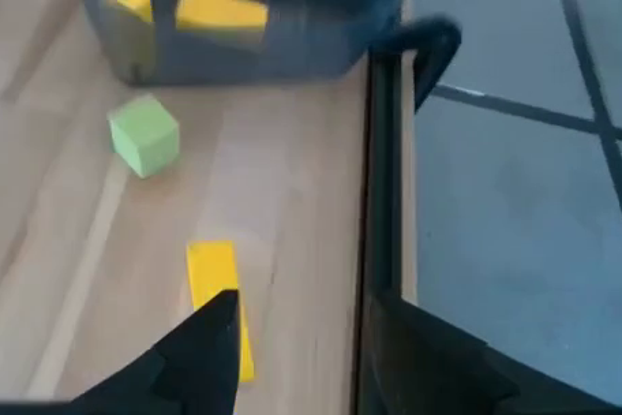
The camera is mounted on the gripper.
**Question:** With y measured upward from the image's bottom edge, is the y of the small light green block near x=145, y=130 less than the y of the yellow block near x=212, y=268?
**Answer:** No.

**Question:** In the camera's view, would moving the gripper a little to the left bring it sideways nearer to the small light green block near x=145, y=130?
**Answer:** Yes.

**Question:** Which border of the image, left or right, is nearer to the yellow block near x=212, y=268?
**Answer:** Left.

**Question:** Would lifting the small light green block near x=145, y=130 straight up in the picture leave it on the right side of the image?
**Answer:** No.

